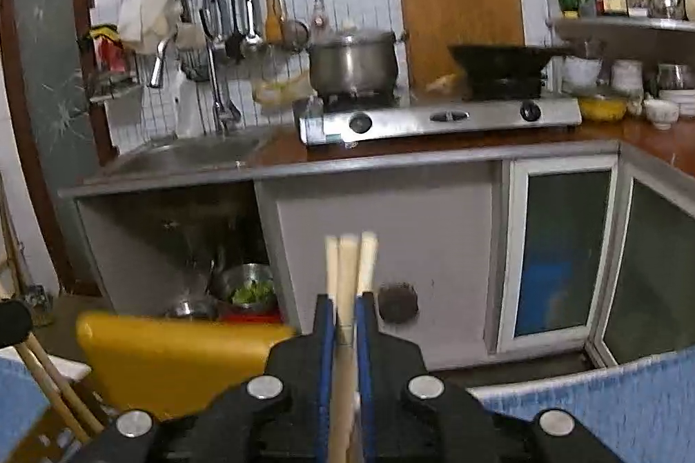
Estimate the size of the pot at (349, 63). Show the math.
Actual size ≈ 23.3 cm
Opposite edges: (309, 65), (396, 59)
Size in the image = √((396 - 309)² + (65 - 59)²) = 87 px
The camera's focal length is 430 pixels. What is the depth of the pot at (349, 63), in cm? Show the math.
Distance from the camera = focal length · actual size / size in the image = 430 · 23.3 / 87 = 115.2 cm
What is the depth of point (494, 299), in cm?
110.6
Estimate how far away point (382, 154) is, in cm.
95.1
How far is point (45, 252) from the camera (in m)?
1.860
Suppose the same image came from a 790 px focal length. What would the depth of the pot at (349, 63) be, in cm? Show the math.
Distance from the camera = focal length · actual size / size in the image = 790 · 23.3 / 87 = 211.6 cm
